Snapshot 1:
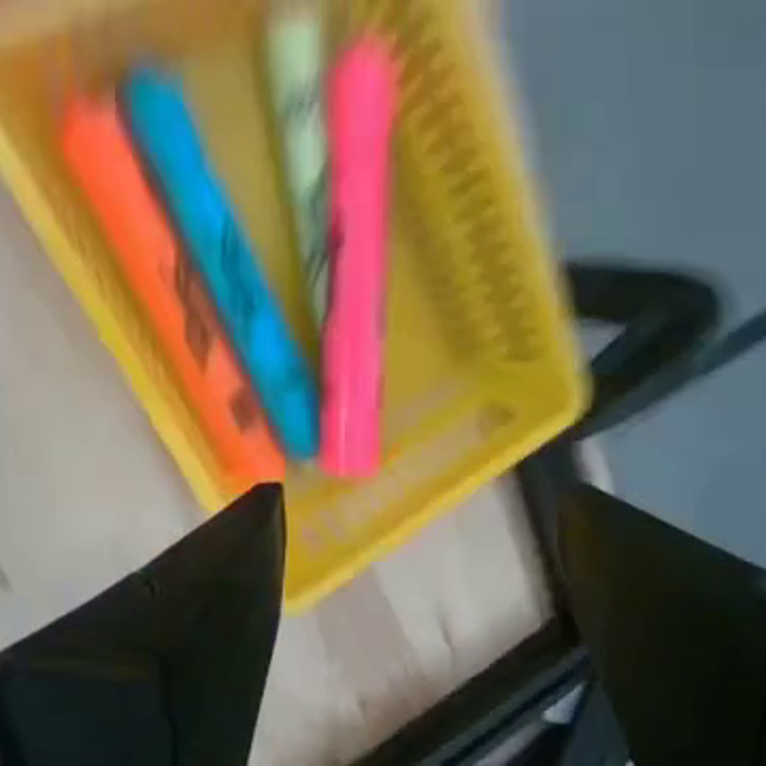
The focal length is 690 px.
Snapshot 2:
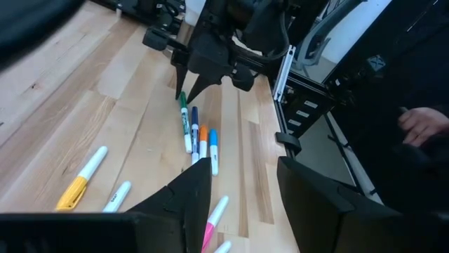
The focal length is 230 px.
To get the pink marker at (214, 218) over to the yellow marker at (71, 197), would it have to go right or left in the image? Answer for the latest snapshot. left
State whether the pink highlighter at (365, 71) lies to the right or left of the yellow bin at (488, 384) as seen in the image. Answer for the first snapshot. left
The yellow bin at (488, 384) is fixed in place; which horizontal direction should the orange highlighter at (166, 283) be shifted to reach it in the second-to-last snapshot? right
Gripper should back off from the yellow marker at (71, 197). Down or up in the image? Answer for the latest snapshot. up
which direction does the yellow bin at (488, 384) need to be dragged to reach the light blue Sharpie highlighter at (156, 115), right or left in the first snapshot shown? left
